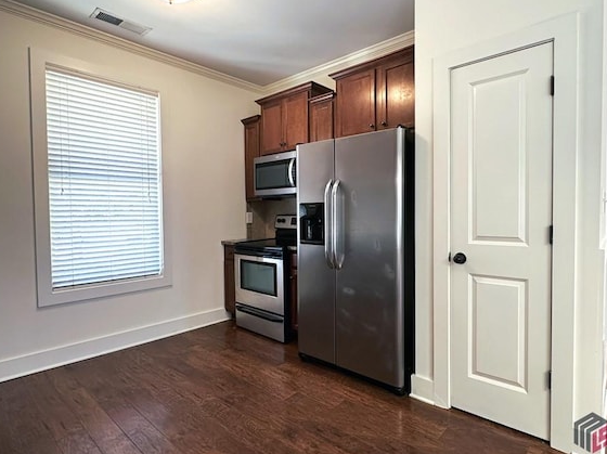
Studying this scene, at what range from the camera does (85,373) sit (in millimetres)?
2714

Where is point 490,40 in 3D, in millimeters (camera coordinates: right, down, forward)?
(1041, -1037, 1841)

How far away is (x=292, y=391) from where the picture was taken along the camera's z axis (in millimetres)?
2343

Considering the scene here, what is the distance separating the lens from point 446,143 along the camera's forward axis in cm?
202

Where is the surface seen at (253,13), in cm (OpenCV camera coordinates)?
(-39, -169, 267)

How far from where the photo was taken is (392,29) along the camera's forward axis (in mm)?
2913

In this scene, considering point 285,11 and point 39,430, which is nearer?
point 39,430

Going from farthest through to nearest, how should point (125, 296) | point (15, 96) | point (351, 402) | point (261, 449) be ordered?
point (125, 296) > point (15, 96) > point (351, 402) > point (261, 449)

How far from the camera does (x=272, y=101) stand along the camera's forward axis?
12.4 feet

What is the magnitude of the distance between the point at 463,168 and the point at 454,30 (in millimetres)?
831

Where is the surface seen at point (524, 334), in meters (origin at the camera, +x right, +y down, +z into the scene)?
(1.19, 0.58, 1.81)

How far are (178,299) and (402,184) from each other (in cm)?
261

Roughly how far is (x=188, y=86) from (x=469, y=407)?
376cm

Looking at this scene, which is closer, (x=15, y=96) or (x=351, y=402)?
(x=351, y=402)

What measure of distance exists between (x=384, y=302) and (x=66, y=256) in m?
2.60

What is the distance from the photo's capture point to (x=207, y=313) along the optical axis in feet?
12.6

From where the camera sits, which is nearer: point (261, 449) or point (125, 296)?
point (261, 449)

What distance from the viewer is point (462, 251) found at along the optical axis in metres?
2.00

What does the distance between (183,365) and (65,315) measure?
107 cm

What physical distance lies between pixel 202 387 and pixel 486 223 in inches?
85.2

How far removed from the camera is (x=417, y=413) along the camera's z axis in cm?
204

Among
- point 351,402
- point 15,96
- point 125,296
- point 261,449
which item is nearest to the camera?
point 261,449

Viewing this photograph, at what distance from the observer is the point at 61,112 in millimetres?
2865
